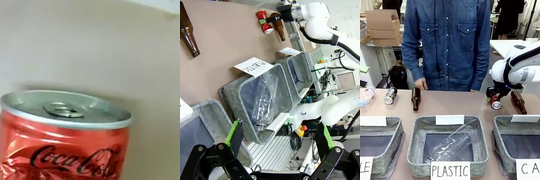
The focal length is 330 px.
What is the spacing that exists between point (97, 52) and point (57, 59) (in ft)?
0.060

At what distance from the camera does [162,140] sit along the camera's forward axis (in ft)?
0.507

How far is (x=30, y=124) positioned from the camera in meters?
0.106

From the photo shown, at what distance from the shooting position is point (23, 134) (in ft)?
0.351

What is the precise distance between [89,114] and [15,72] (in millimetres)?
48

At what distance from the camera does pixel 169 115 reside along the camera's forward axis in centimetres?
15.4

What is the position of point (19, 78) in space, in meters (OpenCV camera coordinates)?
(-0.032, -0.006, 0.150)

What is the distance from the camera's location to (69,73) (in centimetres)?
15.1

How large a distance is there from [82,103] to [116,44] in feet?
0.116

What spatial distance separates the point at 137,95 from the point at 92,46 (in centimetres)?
3.0

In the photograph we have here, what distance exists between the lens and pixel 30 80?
0.494 ft

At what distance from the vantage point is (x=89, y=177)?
11.0cm

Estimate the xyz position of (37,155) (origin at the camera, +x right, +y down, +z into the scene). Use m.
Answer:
(-0.017, 0.021, 0.107)

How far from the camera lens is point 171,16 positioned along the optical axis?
0.152 m

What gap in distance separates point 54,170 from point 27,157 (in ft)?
0.033

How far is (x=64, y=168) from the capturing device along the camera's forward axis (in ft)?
0.353

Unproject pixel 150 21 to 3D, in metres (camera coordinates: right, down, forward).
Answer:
(0.028, -0.032, 0.151)
